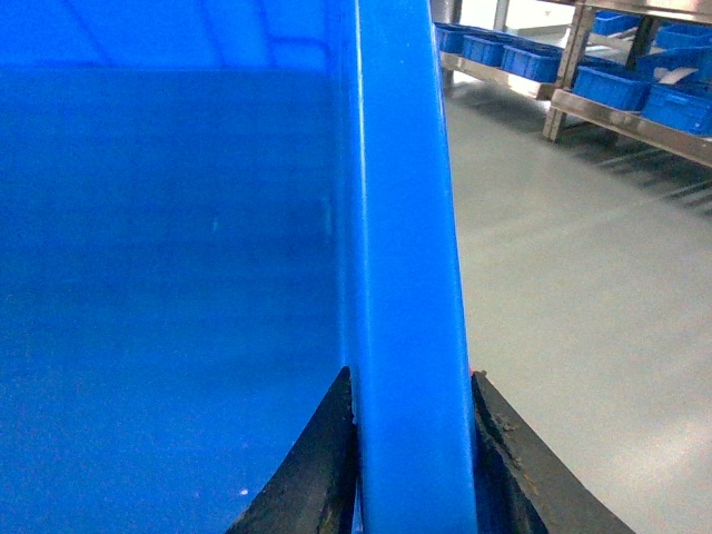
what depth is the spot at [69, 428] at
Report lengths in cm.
Roughly 20.8 centimeters.
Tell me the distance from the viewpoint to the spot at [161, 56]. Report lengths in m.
The depth is 0.256 meters.
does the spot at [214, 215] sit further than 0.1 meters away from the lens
yep
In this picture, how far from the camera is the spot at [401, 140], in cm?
It's roughly 8.0 centimeters from the lens.
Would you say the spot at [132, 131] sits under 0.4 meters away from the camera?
yep
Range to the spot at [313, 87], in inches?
I'd estimate 10.3 inches.
